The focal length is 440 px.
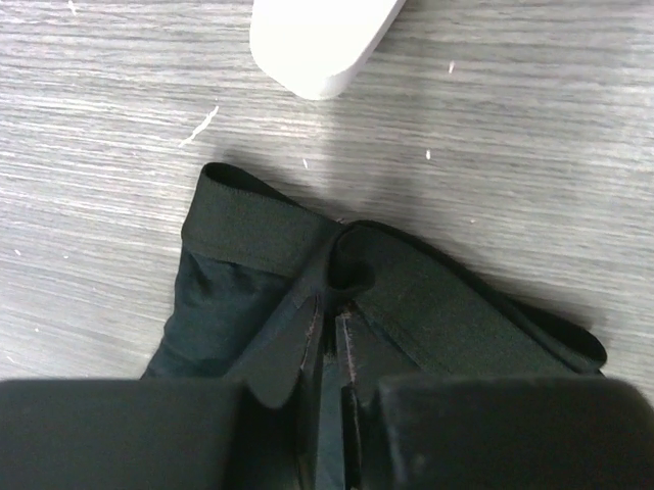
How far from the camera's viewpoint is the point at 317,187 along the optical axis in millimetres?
161

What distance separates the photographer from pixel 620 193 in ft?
0.42

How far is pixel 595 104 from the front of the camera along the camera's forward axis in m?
0.12

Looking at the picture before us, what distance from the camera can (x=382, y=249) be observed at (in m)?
0.16

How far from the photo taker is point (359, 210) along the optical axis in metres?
0.16

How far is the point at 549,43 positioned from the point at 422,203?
59mm

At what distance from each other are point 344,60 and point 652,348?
14.6 centimetres

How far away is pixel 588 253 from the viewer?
0.465ft

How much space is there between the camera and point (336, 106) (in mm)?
141

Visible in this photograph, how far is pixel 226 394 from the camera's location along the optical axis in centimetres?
4.0

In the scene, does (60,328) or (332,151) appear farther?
(60,328)

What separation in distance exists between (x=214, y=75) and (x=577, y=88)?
11.1 cm

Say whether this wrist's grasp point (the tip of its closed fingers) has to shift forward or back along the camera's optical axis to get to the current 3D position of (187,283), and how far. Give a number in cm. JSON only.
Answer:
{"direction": "forward", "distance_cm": 5.0}

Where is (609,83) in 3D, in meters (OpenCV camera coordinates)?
(0.074, -0.042, 0.113)

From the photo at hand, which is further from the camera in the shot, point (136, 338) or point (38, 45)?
point (136, 338)

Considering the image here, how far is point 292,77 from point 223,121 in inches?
2.03

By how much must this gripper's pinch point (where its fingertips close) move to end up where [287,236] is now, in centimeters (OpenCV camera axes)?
(-1.5, -2.3, 2.1)

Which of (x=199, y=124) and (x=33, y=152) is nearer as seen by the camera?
(x=199, y=124)

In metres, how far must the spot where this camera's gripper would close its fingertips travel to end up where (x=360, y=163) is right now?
0.05

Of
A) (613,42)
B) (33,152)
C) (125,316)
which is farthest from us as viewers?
(125,316)

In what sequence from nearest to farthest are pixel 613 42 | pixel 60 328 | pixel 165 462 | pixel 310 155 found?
pixel 165 462
pixel 613 42
pixel 310 155
pixel 60 328

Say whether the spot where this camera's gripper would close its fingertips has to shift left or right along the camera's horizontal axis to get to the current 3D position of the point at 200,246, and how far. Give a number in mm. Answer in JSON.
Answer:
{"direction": "left", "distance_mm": 52}

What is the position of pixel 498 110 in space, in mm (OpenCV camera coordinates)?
(49, -39, 126)

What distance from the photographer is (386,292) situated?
165 millimetres

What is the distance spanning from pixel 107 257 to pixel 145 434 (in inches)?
8.52

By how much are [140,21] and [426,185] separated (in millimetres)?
108

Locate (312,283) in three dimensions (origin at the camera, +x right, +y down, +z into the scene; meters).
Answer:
(-0.005, 0.014, 0.166)
